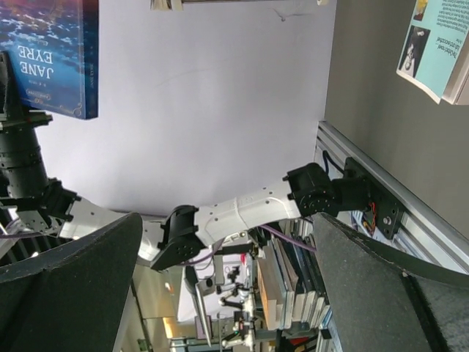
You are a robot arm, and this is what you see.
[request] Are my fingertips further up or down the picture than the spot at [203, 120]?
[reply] The fingertips are further down in the picture.
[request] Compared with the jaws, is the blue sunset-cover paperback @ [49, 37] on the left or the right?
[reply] Should be left.
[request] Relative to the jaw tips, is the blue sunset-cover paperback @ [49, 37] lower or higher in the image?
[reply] In the image, the blue sunset-cover paperback @ [49, 37] appears higher than the jaw tips.
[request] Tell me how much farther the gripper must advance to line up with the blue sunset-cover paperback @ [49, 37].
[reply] 28.1 centimetres more.
